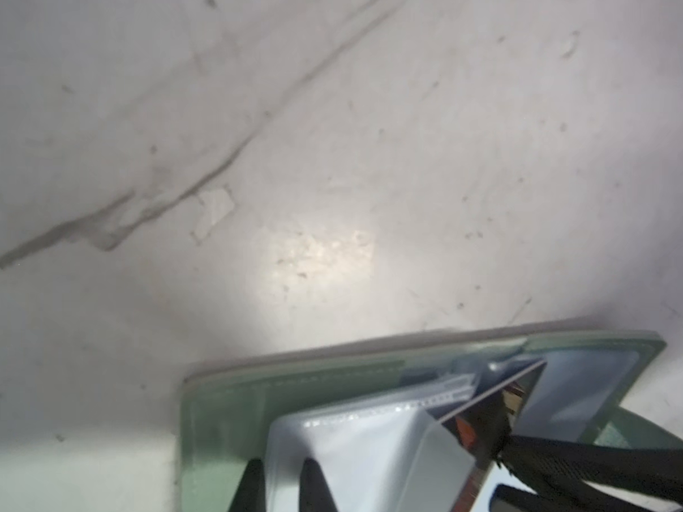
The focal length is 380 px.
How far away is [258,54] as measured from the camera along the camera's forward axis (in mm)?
60

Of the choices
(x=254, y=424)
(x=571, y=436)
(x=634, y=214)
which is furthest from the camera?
(x=571, y=436)

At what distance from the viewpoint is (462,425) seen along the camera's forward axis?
0.129 meters

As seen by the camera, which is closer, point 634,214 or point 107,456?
point 107,456

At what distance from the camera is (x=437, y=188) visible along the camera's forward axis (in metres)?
0.086

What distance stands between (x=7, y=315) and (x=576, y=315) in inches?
6.02

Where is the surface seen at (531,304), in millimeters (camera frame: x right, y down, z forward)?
(54, 14, 120)

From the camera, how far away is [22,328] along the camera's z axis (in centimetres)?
6.3

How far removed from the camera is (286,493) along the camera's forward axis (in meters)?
0.108

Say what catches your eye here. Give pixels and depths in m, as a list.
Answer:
- pale sleeve (348, 460): 0.114 m

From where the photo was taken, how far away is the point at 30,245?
2.26 inches

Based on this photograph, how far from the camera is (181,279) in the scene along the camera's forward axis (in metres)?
0.071

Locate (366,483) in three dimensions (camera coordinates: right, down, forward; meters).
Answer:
(0.007, 0.069, 0.124)

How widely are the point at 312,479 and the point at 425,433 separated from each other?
5.1 centimetres

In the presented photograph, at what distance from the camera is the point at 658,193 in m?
0.117

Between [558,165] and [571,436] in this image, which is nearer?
[558,165]

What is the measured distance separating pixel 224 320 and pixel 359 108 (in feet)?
0.159

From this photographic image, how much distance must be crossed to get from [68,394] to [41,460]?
0.066 ft
